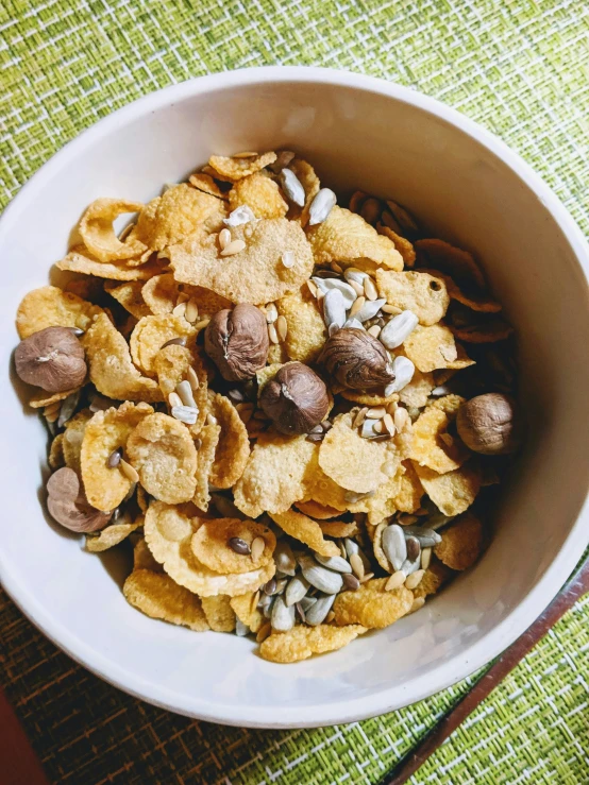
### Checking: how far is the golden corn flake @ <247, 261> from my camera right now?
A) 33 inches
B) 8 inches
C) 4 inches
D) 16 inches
B

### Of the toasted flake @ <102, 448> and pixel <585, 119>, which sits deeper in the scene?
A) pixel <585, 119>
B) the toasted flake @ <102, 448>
A

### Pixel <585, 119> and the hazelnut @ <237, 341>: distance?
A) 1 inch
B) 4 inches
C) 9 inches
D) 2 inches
B

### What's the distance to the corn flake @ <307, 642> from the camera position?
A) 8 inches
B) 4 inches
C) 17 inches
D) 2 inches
A

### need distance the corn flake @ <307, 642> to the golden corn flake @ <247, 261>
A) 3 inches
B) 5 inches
A

